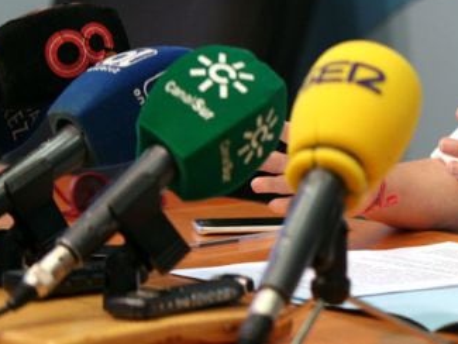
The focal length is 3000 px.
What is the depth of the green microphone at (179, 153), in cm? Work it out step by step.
Edge pixels: (218, 44), (13, 309)
Physical span across the view ~ 20.3 cm
Apparent span = sqrt((218 - 13)**2 + (309 - 44)**2) = 335 px
Distance from the camera = focal length * physical span / apparent span = 3000 * 20.3 / 335 = 181.8 cm
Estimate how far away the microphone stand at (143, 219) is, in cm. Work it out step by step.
Edge pixels: (146, 150), (166, 272)
Physical span across the view ~ 7.6 cm
Apparent span = sqrt((166 - 146)**2 + (272 - 150)**2) = 124 px
Distance from the camera = focal length * physical span / apparent span = 3000 * 7.6 / 124 = 183.9 cm
